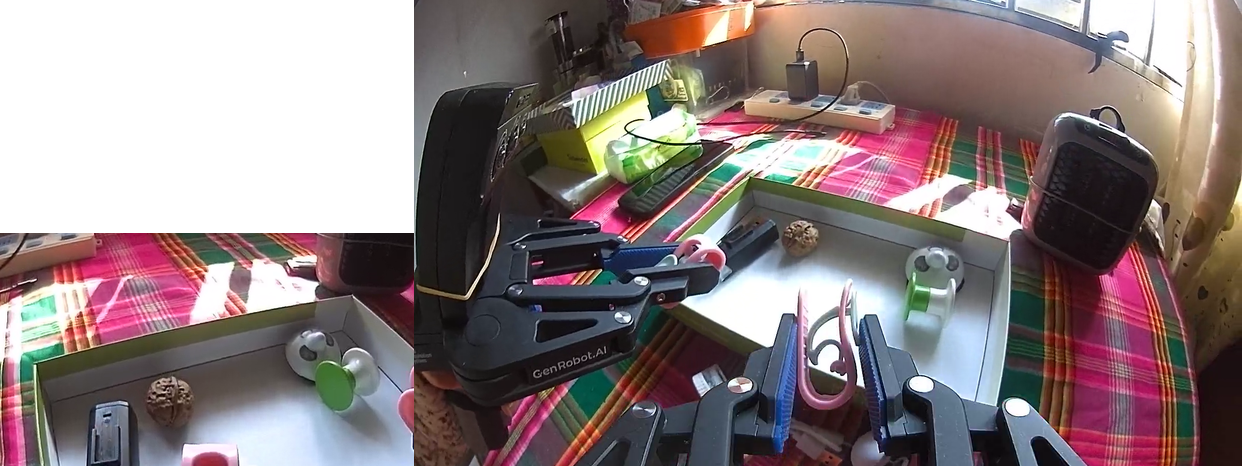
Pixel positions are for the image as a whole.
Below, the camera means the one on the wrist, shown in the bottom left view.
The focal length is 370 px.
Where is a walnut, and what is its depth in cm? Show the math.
Location: (171, 400)
Edges: (167, 426), (172, 375)
Span in pixels = sqrt((172 - 167)^2 + (426 - 375)^2) = 51 px
Actual span ≈ 3.0 cm
Depth = focal length * actual span / span in pixels = 370 * 3.0 / 51 = 21.8 cm
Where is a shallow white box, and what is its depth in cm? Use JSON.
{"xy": [383, 332], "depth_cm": 24.9}
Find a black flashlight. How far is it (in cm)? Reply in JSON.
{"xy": [112, 457], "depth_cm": 17.4}
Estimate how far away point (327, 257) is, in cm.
31.6
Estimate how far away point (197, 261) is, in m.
0.38
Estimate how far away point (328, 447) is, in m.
0.21
